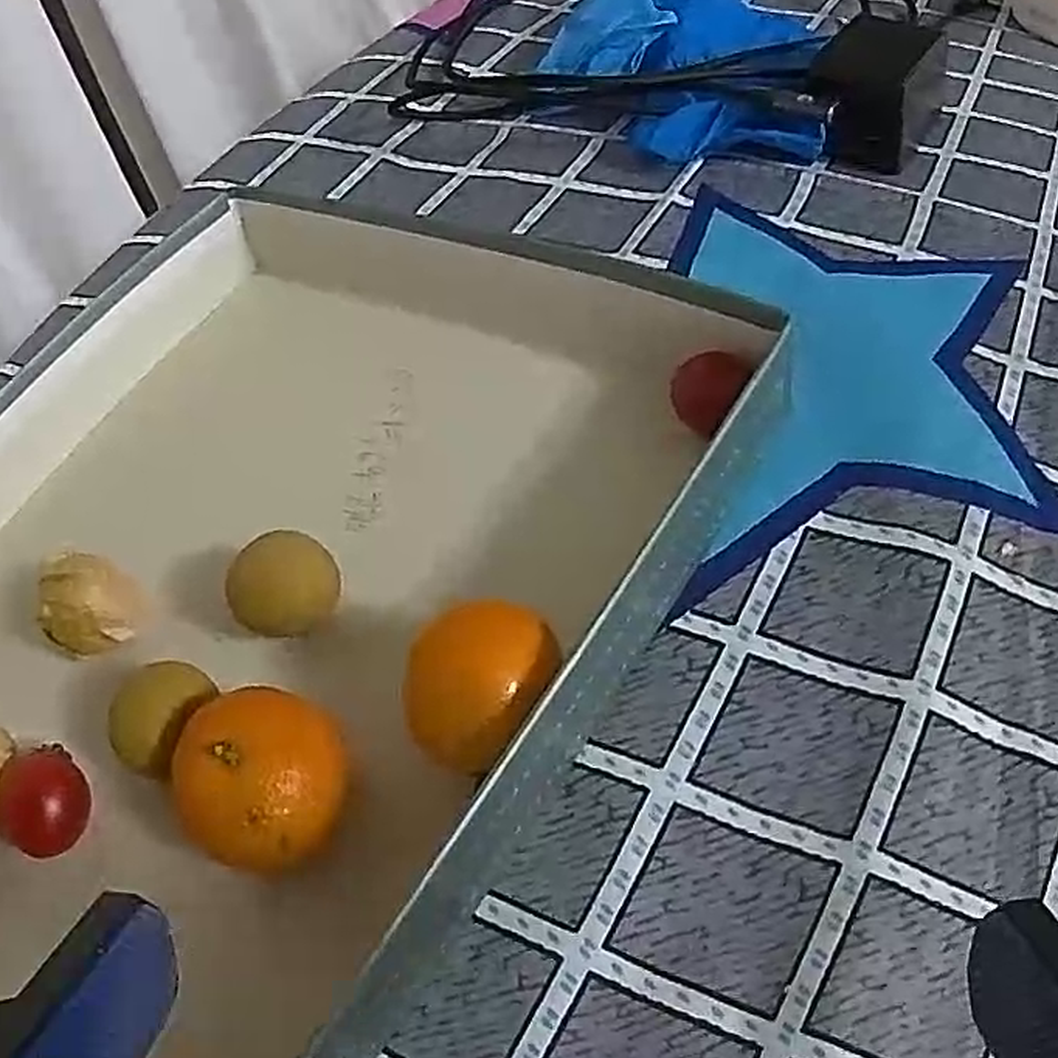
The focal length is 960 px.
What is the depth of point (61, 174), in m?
0.590
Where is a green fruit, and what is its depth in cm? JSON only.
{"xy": [154, 703], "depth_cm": 19.6}
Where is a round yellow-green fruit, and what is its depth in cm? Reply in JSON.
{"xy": [284, 584], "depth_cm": 21.4}
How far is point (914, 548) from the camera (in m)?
0.219
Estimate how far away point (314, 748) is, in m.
0.184
